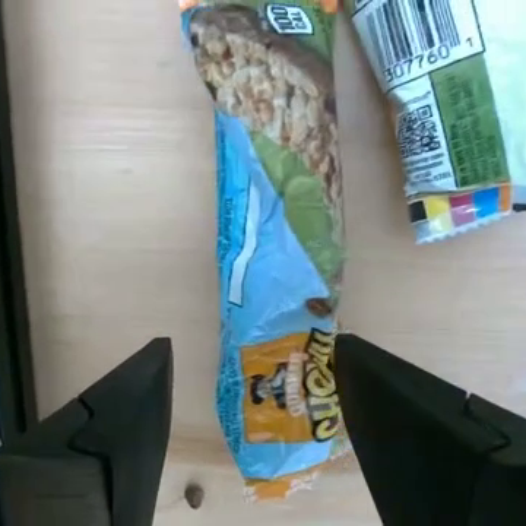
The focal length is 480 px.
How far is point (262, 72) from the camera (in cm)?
10.0
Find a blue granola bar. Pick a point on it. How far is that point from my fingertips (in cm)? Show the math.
Where the fingertips would meet: pixel (251, 350), depth: about 11.0 cm
Blue granola bar: pixel (279, 250), depth: about 10.5 cm
Forward = object depth - fingertip depth = 10.5 - 11.0 = -0.5 cm
Right of the fingertips: about 0.6 cm
Down from the fingertips: about -2.3 cm
Straight-line distance = sqrt(forward^2 + right^2 + down^2) = sqrt((-0.5)^2 + 0.6^2 + (-2.3)^2) = 2.4 cm
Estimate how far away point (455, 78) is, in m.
0.105
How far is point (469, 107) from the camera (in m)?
0.106
